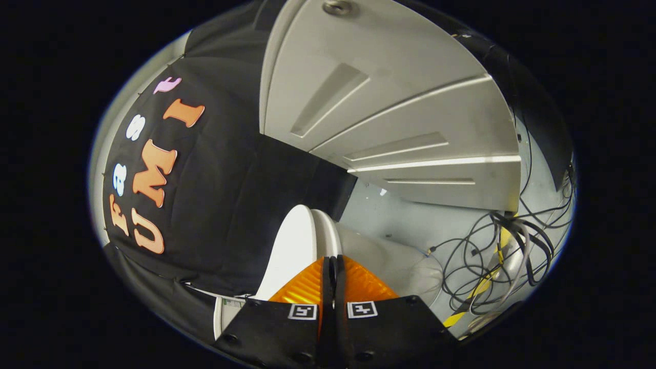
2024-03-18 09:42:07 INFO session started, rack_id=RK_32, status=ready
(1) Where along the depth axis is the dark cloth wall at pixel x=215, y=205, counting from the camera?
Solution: 885 mm
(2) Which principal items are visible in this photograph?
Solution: The photograph shows a panelled door, a white toilet-like fixture, a dark wall with decorative letters, tangled cables and a gripper.
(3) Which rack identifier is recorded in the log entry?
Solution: The recorded rack identifier is RK_32.
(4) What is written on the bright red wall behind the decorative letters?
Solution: The wall is black, not red.
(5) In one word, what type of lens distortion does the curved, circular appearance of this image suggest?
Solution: Fisheye
